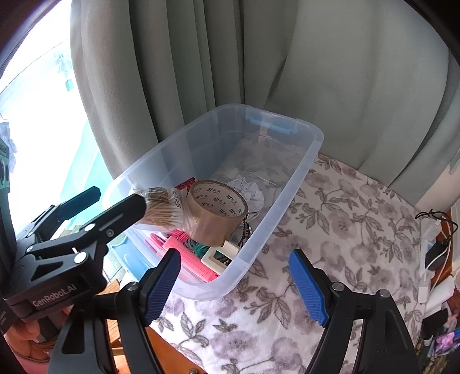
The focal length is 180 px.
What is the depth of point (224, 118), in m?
0.321
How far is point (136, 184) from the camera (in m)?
0.230
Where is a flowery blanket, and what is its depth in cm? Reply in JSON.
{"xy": [353, 227], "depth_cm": 30.9}
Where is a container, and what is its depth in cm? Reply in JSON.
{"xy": [266, 148], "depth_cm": 34.5}
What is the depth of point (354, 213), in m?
0.331
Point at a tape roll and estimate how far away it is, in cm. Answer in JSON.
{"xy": [221, 217], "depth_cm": 22.5}
